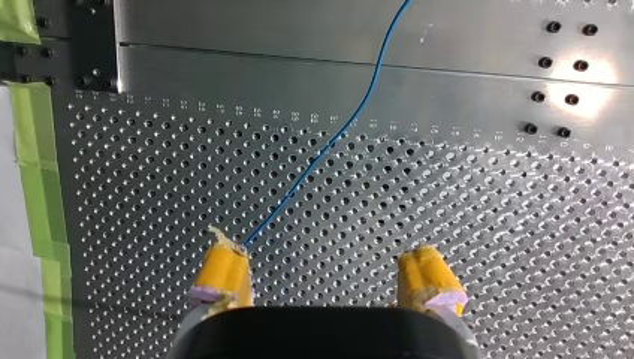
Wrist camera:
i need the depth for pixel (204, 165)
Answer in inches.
19.5in.
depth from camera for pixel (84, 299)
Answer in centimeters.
Approximately 57.7cm.
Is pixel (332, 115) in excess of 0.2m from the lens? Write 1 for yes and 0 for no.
1
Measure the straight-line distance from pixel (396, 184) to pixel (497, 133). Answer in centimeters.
Close to 10.7cm.
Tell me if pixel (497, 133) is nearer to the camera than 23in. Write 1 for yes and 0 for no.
1
